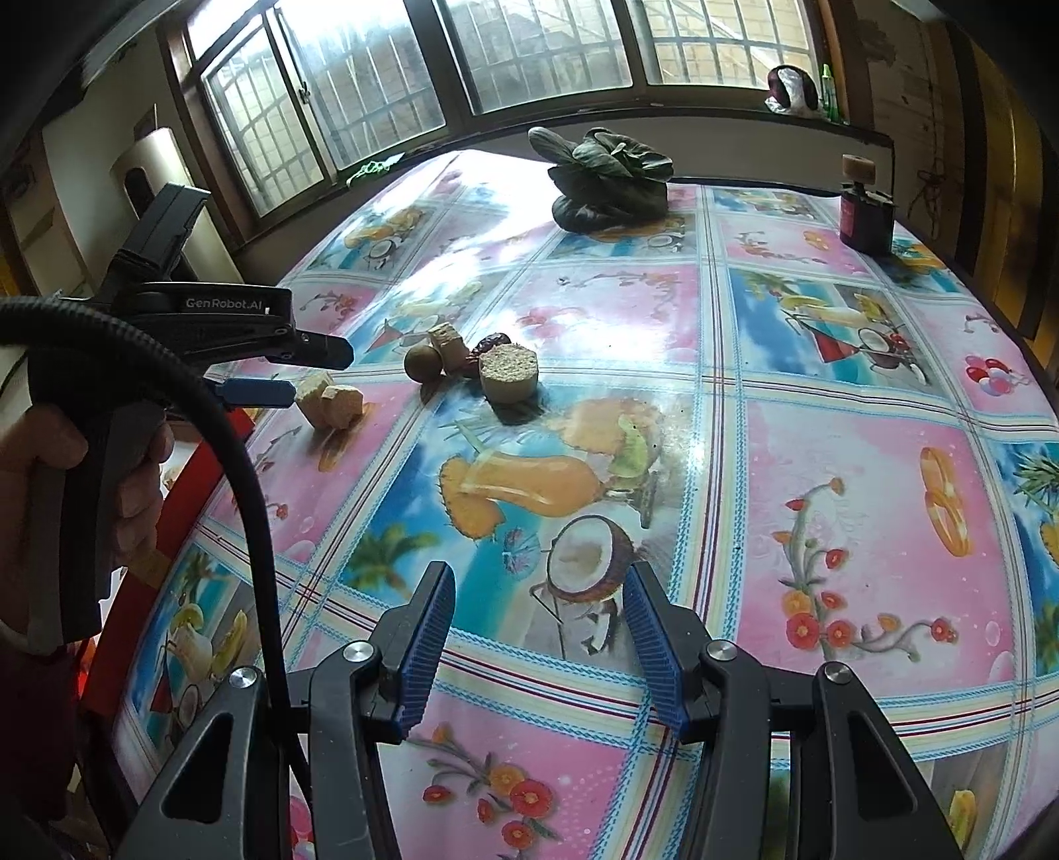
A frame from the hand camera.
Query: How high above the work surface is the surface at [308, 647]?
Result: Its height is 0.000 m.
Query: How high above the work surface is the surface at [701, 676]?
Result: Its height is 0.043 m.
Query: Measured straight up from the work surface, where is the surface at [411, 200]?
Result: It's 0.062 m up.
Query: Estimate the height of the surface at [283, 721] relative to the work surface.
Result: Its height is 0.068 m.
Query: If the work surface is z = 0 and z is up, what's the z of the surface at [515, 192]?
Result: Its height is 0.029 m.
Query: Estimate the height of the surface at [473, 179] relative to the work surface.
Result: Its height is 0.057 m.
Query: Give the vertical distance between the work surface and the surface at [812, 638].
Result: Its height is 0.000 m.
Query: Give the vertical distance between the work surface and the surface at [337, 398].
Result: It's 0.023 m up.
